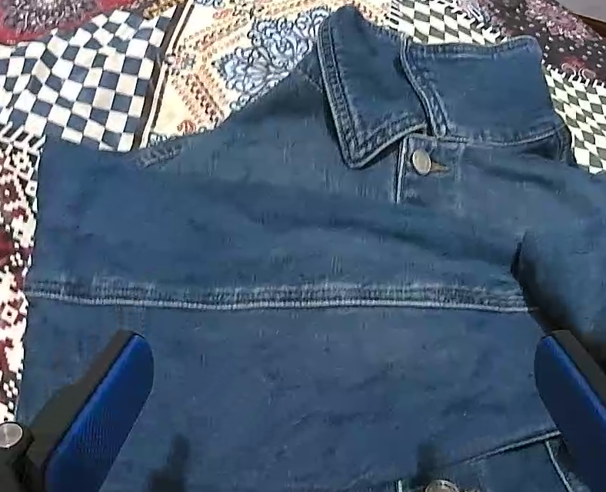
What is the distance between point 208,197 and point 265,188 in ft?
0.114

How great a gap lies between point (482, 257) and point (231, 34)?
0.830 ft

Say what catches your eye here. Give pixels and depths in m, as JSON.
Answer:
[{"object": "patchwork bedspread", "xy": [97, 78], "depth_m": 0.323}, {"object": "blue denim jacket", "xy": [281, 293], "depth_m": 0.255}]

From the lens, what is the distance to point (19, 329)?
0.849 ft

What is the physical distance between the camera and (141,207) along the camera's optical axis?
27.0 centimetres

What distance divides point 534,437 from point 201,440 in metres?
0.168

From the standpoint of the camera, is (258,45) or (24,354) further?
(258,45)

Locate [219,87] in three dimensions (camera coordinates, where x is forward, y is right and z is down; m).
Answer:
(0.338, -0.064, -0.118)

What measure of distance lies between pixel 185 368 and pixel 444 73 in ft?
0.829

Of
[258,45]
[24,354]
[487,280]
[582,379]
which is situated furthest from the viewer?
[258,45]

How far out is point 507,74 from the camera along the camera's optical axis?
30.7 centimetres

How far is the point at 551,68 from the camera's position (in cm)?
41.7

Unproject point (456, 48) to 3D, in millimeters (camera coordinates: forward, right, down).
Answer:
(308, 110, -142)

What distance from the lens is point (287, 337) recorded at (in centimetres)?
24.3

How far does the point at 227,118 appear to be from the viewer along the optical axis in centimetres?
30.2

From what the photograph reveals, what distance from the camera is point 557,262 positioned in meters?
0.245

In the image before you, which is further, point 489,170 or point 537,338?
point 489,170

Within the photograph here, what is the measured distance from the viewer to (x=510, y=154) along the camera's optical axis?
305 mm
